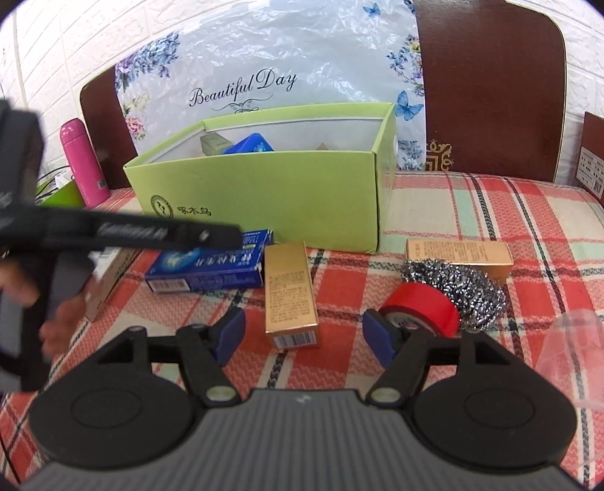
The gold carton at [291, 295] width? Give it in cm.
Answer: around 3.1 cm
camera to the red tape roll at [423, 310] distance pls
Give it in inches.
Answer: around 5.1 in
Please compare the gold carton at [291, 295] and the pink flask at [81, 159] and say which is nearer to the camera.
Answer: the gold carton
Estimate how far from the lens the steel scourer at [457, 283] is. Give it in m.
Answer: around 0.139 m
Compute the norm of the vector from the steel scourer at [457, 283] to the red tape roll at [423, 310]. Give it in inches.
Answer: around 1.2 in
